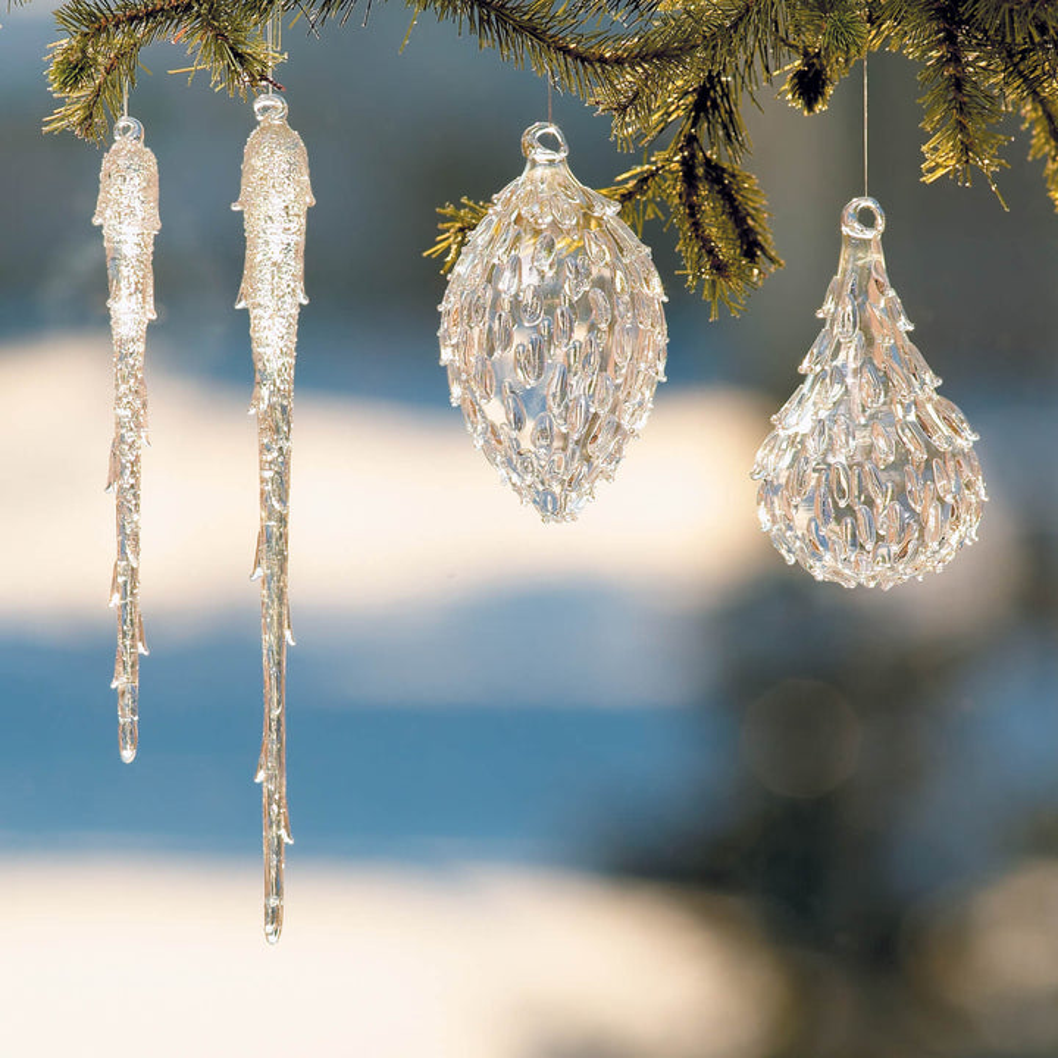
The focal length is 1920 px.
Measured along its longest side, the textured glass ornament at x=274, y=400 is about 248 millimetres.
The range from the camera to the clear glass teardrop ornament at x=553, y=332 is 560 millimetres.
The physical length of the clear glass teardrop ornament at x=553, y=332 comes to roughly 118 millimetres.
